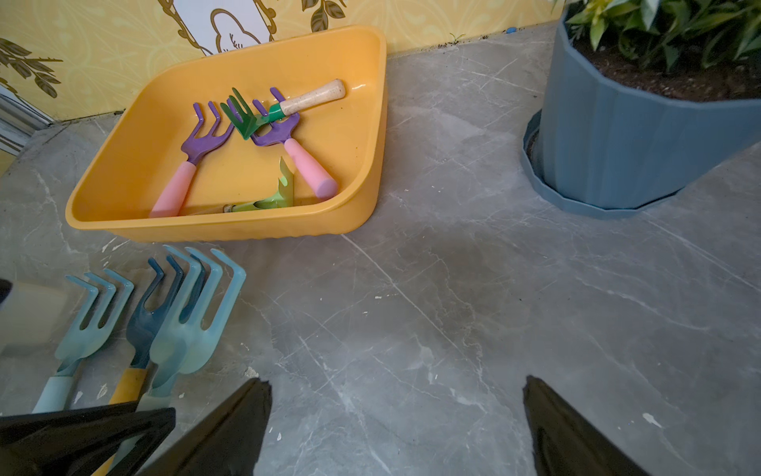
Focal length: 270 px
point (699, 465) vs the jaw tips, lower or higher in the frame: Lower
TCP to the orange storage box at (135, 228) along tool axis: 7.2in
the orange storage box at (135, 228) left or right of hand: Left
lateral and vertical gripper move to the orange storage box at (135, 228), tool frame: Left 10.2in, then down 1.0in
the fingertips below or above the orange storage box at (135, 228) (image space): Below
